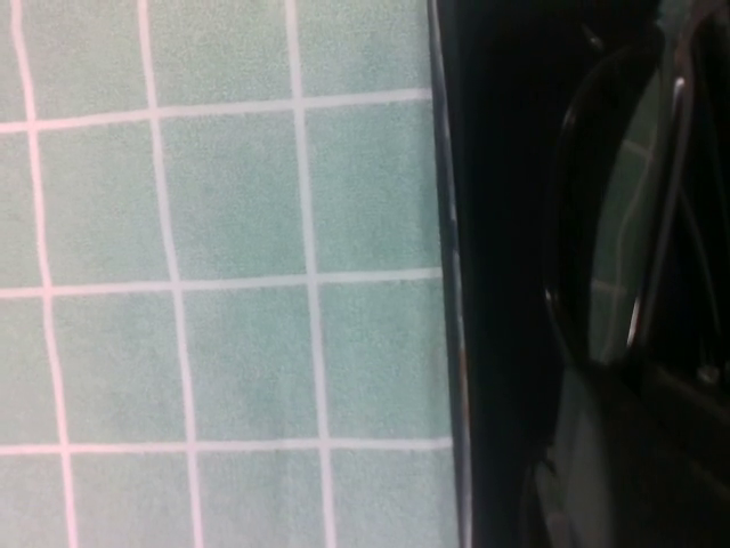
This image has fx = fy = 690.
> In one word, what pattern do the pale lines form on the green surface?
Grid
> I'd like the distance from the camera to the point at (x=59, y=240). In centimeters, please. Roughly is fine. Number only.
21
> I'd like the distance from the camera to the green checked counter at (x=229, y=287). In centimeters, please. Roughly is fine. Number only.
21
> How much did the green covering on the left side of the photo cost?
Can't tell from the photo
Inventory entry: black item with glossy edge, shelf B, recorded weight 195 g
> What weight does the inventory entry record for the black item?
195 g
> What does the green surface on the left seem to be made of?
Fabric, it seems
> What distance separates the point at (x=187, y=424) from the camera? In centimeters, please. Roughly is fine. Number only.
21
